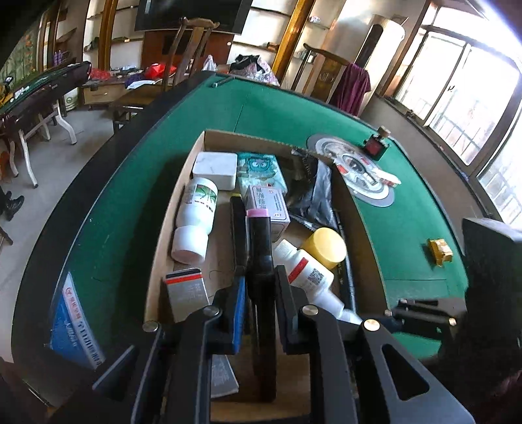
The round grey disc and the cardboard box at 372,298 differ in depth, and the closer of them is the cardboard box.
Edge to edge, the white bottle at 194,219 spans 3.2 cm.
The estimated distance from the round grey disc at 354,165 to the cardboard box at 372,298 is 30.4 cm.
